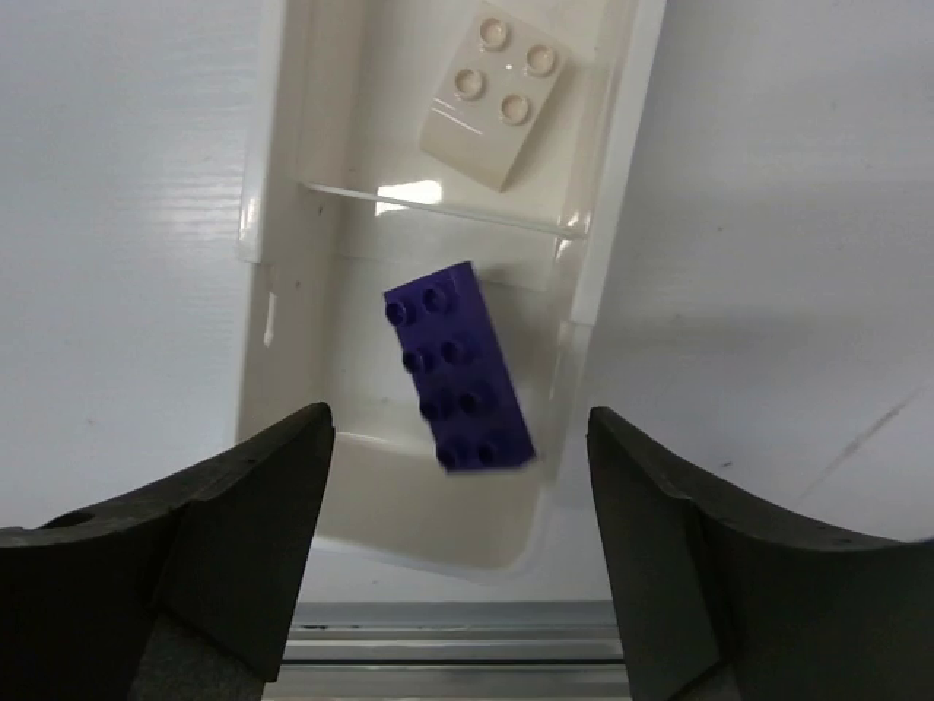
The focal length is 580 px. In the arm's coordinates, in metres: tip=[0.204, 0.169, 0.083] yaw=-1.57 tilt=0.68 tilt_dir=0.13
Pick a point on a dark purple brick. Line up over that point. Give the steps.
Dark purple brick: at (456, 386)
Where the gripper would land: (465, 401)
Offset right in the image ≈ -0.003 m
Offset up in the image ≈ 0.004 m
Image right, in the arm's axes = (cos(yaw), sin(yaw)) = (cos(-1.57), sin(-1.57)) = (0.001, -1.000)
Image up, in the arm's axes = (-sin(yaw), cos(yaw)) = (1.000, 0.001)
Move = offset right × image right + offset up × image up = -0.003 × (0.001, -1.000) + 0.004 × (1.000, 0.001) = (0.004, 0.003) m
Target = tip + move = (0.204, 0.169) + (0.004, 0.003) = (0.208, 0.172) m
Length of the move = √(0.004² + 0.003²) = 0.005 m
Lined up already (within 0.02 m)? 0.005 < 0.02, so yes
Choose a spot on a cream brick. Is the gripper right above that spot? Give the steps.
Cream brick: at (495, 98)
Where the gripper would land: (465, 401)
Offset right in the image ≈ 0.005 m
Offset up in the image ≈ 0.091 m
Image right, in the arm's axes = (cos(yaw), sin(yaw)) = (cos(-1.57), sin(-1.57)) = (0.001, -1.000)
Image up, in the arm's axes = (-sin(yaw), cos(yaw)) = (1.000, 0.001)
Move = offset right × image right + offset up × image up = 0.005 × (0.001, -1.000) + 0.091 × (1.000, 0.001) = (0.091, -0.005) m
Target = tip + move = (0.204, 0.169) + (0.091, -0.005) = (0.295, 0.164) m
Length of the move = √(0.091² + (-0.005)²) = 0.091 m
Lined up (within 0.02 m)? 0.091 ≥ 0.02, so no
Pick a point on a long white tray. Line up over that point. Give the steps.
Long white tray: at (279, 313)
Where the gripper would land: (465, 401)
Offset right in the image ≈ -0.060 m
Offset up in the image ≈ 0.023 m
Image right, in the arm's axes = (cos(yaw), sin(yaw)) = (cos(-1.57), sin(-1.57)) = (0.001, -1.000)
Image up, in the arm's axes = (-sin(yaw), cos(yaw)) = (1.000, 0.001)
Move = offset right × image right + offset up × image up = -0.060 × (0.001, -1.000) + 0.023 × (1.000, 0.001) = (0.023, 0.060) m
Target = tip + move = (0.204, 0.169) + (0.023, 0.060) = (0.227, 0.229) m
Length of the move = √(0.023² + 0.060²) = 0.064 m
Lined up already (within 0.02 m)? 0.064 ≥ 0.02, so no
